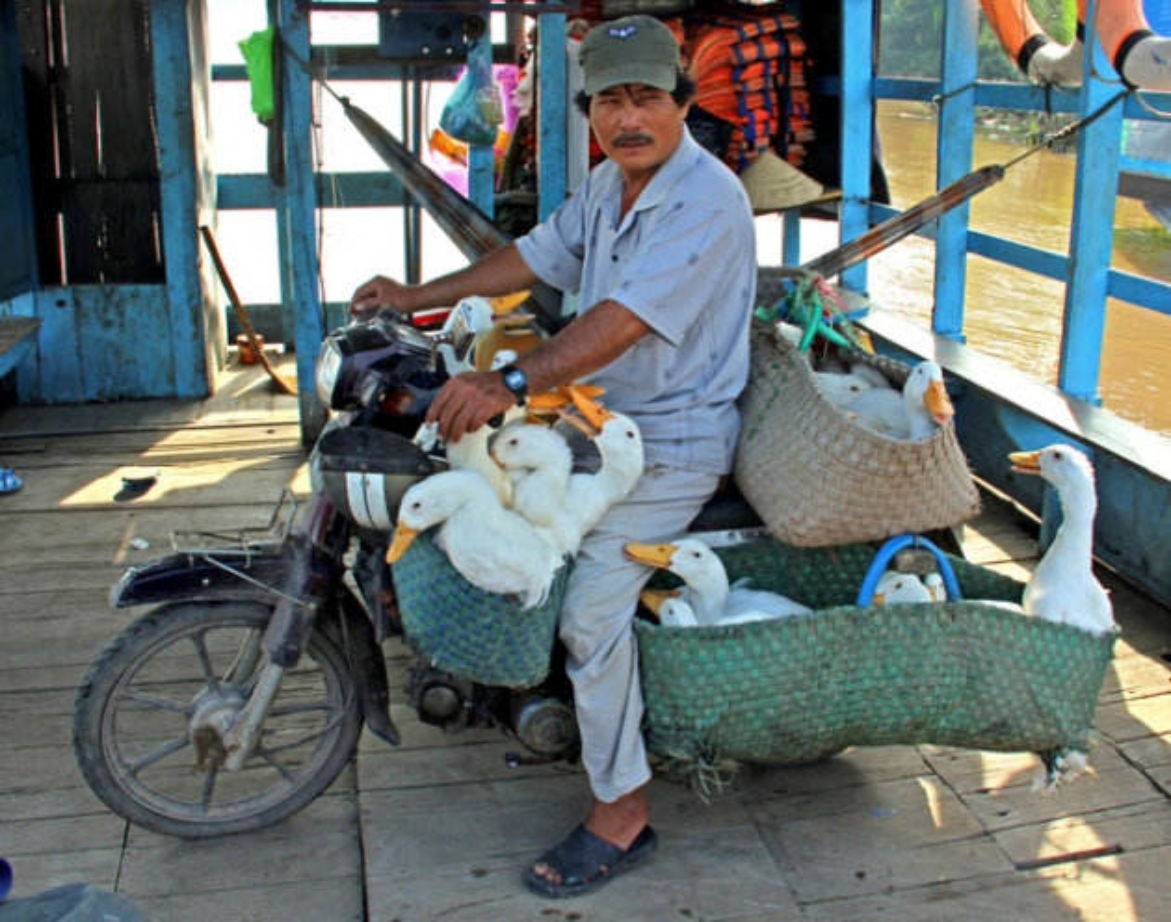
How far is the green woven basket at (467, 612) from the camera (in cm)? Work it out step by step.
Opposite edges: (390, 573), (560, 612)
Physical size ~ 32.4 cm
Size in the image = sqrt((560 - 390)**2 + (612 - 573)**2) = 174 px
Focal length ~ 1250 px
Depth = focal length * physical size / size in the image = 1250 * 32.4 / 174 = 232.8 cm
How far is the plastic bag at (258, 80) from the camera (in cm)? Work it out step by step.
Opposite edges: (262, 29), (263, 125)
Physical size ~ 35.3 cm
Size in the image = sqrt((263 - 262)**2 + (125 - 29)**2) = 96 px
Depth = focal length * physical size / size in the image = 1250 * 35.3 / 96 = 459.6 cm
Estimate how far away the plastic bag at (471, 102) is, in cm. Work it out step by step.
Opposite edges: (479, 59), (479, 146)
Physical size ~ 29.3 cm
Size in the image = 146 - 59 = 87 px
Depth = focal length * physical size / size in the image = 1250 * 29.3 / 87 = 421.0 cm
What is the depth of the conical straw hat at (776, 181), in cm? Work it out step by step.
Opposite edges: (753, 160), (815, 202)
Physical size ~ 30.4 cm
Size in the image = sqrt((815 - 753)**2 + (202 - 160)**2) = 75 px
Depth = focal length * physical size / size in the image = 1250 * 30.4 / 75 = 506.7 cm
